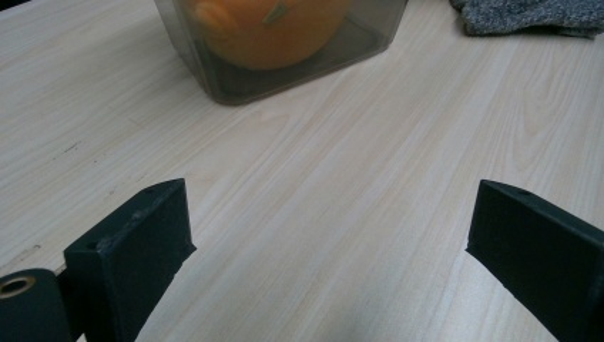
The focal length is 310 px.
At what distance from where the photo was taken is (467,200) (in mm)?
203

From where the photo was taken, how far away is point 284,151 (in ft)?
0.745

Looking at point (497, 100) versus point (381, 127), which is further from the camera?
point (497, 100)

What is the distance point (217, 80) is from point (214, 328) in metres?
0.169

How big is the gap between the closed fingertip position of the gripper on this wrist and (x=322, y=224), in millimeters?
83

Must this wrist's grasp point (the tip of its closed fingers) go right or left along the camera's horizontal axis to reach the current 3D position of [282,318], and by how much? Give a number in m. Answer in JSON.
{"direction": "left", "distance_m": 0.020}

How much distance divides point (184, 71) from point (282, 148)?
0.437ft

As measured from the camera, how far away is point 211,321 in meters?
0.157

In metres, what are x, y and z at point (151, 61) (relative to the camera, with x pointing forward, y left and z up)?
(0.294, 0.143, 0.104)

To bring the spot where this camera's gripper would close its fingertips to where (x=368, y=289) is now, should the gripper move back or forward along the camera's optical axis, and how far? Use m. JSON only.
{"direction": "forward", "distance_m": 0.055}

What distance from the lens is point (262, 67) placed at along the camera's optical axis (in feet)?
0.786

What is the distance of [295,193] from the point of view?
0.673ft

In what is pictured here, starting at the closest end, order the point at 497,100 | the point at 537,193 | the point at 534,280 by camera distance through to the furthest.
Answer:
the point at 534,280 < the point at 537,193 < the point at 497,100

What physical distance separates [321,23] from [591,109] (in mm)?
238

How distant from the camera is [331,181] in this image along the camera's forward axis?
0.211 m

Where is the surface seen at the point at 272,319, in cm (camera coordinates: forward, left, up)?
(15.8, 1.4, -7.7)

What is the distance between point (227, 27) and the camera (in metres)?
0.205

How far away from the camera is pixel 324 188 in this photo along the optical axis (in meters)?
0.207

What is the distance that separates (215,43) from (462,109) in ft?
0.662

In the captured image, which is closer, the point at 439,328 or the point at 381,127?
the point at 439,328

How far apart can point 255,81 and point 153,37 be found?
15.6 cm

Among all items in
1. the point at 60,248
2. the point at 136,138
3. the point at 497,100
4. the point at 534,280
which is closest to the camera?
the point at 534,280

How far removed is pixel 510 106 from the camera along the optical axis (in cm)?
25.9

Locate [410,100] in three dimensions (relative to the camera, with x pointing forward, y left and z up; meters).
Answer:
(0.263, -0.094, 0.060)

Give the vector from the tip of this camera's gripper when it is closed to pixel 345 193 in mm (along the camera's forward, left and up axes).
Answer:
(93, -19, -8)

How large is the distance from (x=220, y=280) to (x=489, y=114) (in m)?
0.241

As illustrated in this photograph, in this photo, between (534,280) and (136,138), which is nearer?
(534,280)
